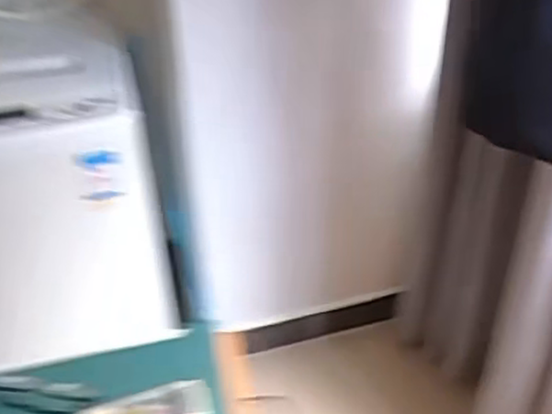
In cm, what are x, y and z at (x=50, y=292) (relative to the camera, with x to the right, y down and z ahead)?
(-52.7, 19.9, 169.4)

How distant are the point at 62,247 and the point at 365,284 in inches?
34.16

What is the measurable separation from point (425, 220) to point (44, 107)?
3.542ft

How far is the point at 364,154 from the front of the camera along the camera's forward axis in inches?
70.41

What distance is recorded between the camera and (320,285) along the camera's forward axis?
201.8 cm

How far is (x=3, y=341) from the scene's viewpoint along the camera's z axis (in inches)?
68.68

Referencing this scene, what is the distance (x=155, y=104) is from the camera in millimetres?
2004

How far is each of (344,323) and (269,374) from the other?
269 mm

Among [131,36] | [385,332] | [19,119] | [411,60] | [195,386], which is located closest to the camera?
[195,386]

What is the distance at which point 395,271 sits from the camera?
2.016 m

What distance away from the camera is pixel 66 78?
1.412 metres

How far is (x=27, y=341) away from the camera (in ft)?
5.780

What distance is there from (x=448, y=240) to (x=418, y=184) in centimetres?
23.1

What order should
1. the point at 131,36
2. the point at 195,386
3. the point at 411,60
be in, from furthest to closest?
the point at 131,36, the point at 411,60, the point at 195,386

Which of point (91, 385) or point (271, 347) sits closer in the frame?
point (91, 385)

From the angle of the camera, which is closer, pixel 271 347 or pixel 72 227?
pixel 72 227

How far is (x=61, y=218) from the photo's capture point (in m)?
1.527

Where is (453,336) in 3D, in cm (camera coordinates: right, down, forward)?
(52.9, 38.6, 200.9)

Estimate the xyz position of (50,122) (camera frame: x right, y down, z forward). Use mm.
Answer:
(-428, -163, 1356)

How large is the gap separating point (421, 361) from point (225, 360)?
1.890 feet

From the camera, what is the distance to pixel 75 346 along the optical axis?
1.819m

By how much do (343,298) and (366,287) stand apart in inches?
2.97

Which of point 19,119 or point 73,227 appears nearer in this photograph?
point 19,119
